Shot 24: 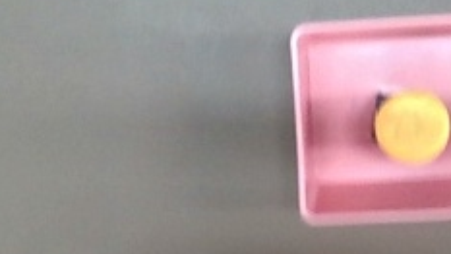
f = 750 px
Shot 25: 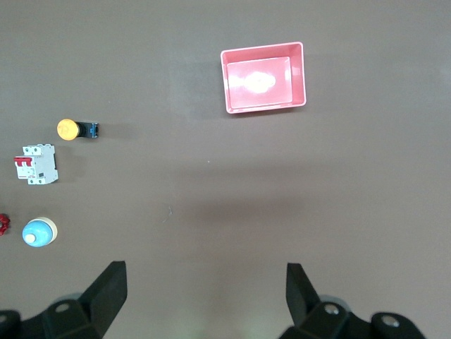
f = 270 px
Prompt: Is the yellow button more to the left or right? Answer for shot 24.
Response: right

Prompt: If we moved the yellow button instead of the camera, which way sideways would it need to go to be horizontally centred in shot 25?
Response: right

